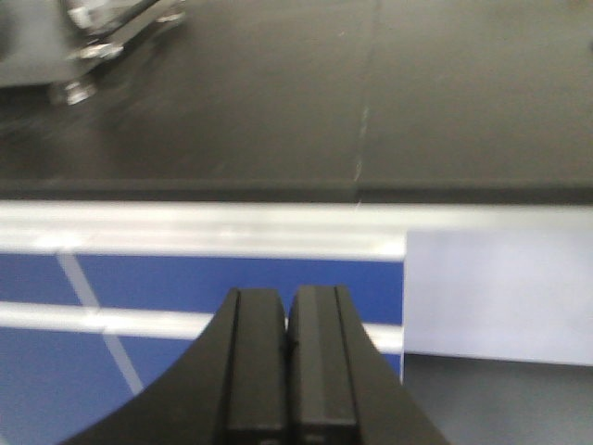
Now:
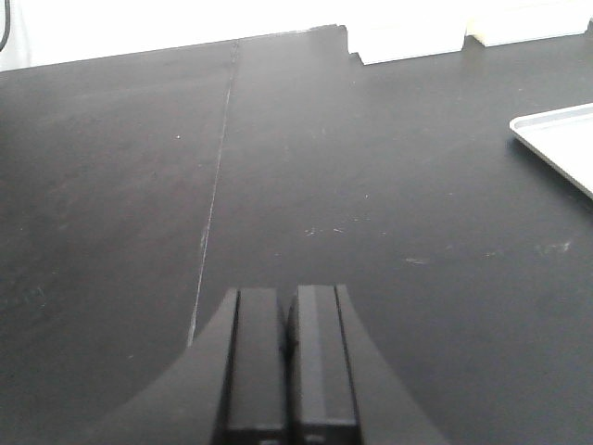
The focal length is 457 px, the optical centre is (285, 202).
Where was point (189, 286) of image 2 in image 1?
[360, 98]
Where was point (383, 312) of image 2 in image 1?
[484, 111]
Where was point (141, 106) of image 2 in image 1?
[309, 19]
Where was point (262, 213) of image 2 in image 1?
[405, 71]
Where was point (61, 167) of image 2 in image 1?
[262, 48]
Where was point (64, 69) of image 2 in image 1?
out of view
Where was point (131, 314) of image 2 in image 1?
[327, 106]
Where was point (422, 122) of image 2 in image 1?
[528, 31]
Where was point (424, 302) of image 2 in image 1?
[512, 108]
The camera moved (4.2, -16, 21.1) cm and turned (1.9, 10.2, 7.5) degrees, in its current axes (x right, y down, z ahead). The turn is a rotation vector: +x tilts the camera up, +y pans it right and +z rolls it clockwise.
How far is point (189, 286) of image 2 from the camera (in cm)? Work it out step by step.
In image 1: (360, 98)
Lens distortion: small
With the camera's turn undone = (360, 98) rotated by (-1.9, -10.2, -7.5) degrees = (265, 111)
Disparity in y = 111 - 286 = -175 px
Pixels from centre = 111 - 202 = -91 px
Depth = (focal length × move down - pixels from centre × move ahead) / disparity = (457 × (-16) - (-91) × 21.1) / (-175) = (-7312 - (-1920.1)) / (-175) = -5391.9 / (-175) = 30.8 cm
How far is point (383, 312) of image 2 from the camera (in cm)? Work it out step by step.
In image 1: (484, 111)
Lens distortion: small
With the camera's turn undone = (484, 111) rotated by (-1.9, -10.2, -7.5) degrees = (381, 113)
Disparity in y = 113 - 312 = -199 px
Pixels from centre = 113 - 202 = -89 px
Depth = (focal length × move down - pixels from centre × move ahead) / disparity = (457 × (-16) - (-89) × 21.1) / (-199) = (-7312 - (-1877.9)) / (-199) = -5434.1 / (-199) = 27.3 cm
